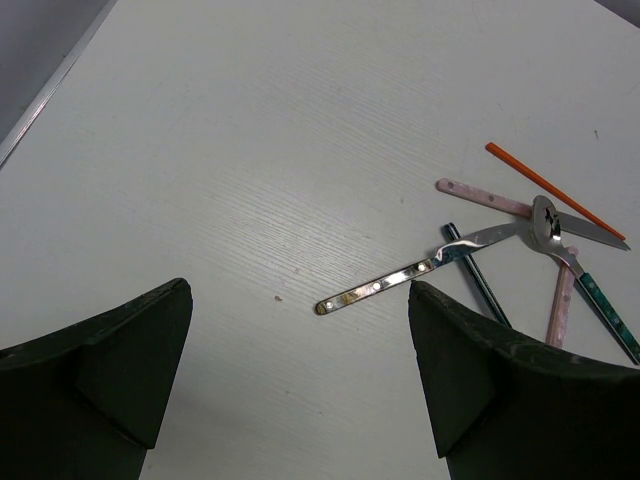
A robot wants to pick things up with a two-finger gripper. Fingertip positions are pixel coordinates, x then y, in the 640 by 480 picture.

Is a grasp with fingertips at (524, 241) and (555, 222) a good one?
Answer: Yes

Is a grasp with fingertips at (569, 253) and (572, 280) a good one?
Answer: No

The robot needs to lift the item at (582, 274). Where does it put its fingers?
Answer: [[559, 274], [580, 255]]

